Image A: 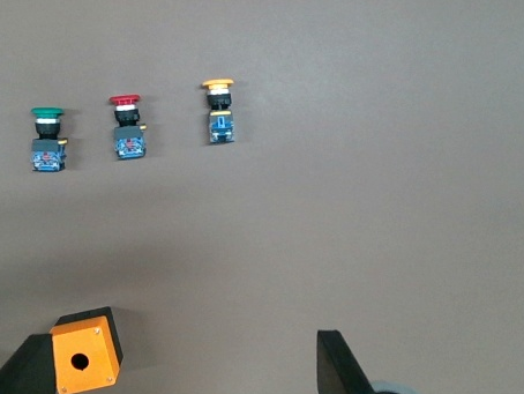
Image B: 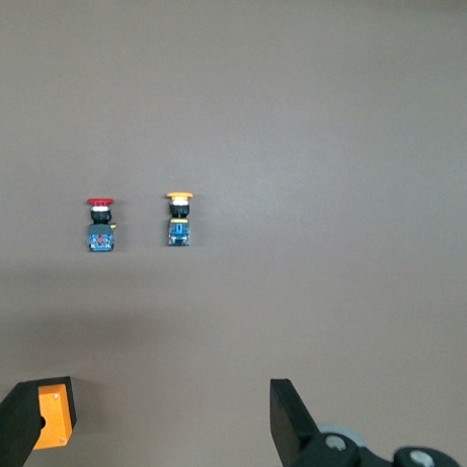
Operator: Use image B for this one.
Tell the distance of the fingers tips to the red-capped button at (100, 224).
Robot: 428 mm
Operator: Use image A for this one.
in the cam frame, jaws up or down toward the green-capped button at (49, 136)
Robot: Up
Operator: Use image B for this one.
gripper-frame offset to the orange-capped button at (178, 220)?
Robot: Right: 12 mm; up: 48 mm; forward: 410 mm
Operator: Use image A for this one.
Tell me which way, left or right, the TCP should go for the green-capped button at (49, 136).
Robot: Left
